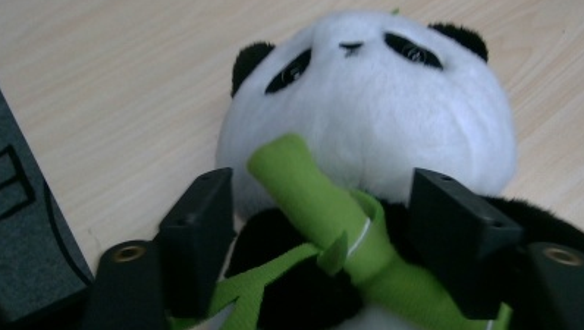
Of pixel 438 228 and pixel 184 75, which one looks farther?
pixel 184 75

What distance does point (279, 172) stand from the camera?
120 mm

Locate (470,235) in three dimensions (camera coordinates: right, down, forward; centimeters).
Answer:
(4.0, 1.6, 7.1)

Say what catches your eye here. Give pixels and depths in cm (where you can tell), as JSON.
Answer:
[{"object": "panda", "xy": [371, 103], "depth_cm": 12.8}, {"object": "green bamboo stalk", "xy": [305, 185]}]

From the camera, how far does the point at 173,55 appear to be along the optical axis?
246 millimetres

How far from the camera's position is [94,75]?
0.789ft

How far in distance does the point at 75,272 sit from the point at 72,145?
73.3 cm

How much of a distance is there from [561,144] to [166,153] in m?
0.273

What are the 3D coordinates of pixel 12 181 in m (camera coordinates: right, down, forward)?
(-0.759, 0.044, 0.853)

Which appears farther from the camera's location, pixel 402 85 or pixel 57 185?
pixel 57 185

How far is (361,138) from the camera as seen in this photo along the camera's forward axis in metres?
0.128

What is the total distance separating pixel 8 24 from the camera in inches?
10.18

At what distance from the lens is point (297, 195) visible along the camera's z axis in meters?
0.118

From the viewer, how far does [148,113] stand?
228 mm

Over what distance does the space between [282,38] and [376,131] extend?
158 millimetres

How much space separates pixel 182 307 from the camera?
2.61 inches

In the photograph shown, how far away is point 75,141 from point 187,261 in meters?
0.207

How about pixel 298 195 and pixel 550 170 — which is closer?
pixel 298 195
